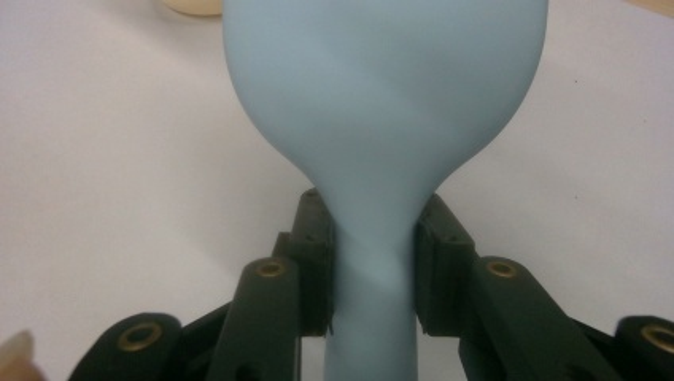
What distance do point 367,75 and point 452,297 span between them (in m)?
0.051

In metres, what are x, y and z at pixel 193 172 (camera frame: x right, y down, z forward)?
(-0.080, -0.010, 0.192)

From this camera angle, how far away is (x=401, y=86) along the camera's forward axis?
0.237ft

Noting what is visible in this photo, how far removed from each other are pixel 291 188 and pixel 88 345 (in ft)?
0.381

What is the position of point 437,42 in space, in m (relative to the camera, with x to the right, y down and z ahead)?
(0.020, -0.030, 0.070)

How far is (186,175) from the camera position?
19.1cm

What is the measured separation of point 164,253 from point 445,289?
0.478 ft

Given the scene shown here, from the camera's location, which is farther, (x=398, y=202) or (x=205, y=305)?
(x=205, y=305)

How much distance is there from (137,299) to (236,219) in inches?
2.27

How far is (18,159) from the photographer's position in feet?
0.638

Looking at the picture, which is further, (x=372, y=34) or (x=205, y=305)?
(x=205, y=305)

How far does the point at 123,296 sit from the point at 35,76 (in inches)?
6.57

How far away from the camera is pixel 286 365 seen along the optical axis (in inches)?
1.87

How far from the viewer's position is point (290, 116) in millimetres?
77

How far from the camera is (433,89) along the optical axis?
73 millimetres

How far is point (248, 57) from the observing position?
74 millimetres

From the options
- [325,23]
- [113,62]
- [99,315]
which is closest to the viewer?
[325,23]

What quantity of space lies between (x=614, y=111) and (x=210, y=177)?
0.247 meters

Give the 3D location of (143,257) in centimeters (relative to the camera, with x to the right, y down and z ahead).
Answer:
(-9.5, 3.3, 17.0)

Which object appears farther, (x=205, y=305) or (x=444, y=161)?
(x=205, y=305)

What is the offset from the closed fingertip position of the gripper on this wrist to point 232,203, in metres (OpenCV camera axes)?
(-0.064, 0.001, 0.071)

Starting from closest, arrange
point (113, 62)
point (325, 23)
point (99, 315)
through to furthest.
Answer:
point (325, 23)
point (99, 315)
point (113, 62)

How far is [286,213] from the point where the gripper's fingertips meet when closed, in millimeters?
77

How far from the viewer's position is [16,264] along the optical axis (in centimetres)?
16.8

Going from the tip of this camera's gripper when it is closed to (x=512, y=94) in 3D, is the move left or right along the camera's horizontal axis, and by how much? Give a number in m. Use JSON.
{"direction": "right", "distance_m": 0.030}

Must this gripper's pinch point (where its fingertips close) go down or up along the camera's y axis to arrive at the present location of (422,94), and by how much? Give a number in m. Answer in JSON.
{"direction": "up", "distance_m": 0.027}

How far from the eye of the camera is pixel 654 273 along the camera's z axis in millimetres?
168
